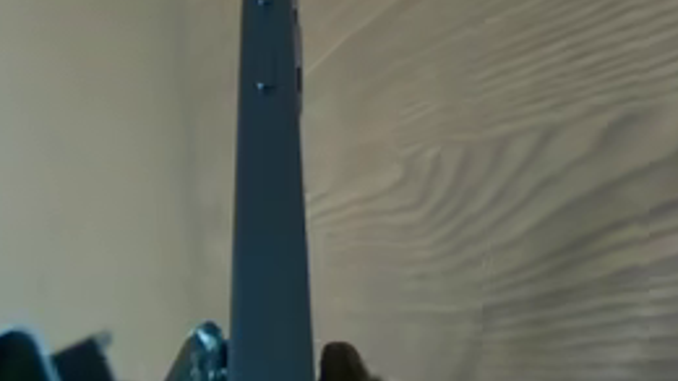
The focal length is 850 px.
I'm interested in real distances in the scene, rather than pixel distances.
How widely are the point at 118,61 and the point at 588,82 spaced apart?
2.024 feet

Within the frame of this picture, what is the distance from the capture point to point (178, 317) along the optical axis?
0.89 metres

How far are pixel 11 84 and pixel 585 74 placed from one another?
2.052 feet

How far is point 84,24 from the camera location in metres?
0.82

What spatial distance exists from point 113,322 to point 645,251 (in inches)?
25.94

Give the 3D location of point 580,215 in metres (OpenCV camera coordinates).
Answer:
(0.094, 0.009, 0.341)

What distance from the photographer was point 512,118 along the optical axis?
0.38 metres

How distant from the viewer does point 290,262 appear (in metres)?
0.09

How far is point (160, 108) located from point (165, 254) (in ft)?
0.49

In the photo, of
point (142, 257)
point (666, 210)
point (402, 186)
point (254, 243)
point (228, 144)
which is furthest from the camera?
point (142, 257)

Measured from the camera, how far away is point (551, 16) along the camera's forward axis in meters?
0.34

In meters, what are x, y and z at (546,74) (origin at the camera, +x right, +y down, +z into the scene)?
(0.085, -0.048, 0.352)

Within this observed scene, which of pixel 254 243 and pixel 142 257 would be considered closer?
pixel 254 243

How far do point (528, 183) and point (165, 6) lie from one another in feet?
1.93

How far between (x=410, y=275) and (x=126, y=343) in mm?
490

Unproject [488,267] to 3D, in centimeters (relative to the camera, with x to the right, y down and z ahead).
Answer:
(6.8, 3.4, 40.2)

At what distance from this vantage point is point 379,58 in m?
0.48

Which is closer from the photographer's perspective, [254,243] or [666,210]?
[254,243]

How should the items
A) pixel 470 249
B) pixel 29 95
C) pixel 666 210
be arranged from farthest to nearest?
1. pixel 29 95
2. pixel 470 249
3. pixel 666 210

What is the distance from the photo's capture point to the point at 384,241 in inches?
19.51

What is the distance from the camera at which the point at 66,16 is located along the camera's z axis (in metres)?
0.81

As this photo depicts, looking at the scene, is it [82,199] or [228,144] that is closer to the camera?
[228,144]

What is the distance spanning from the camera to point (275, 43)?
11.0 centimetres
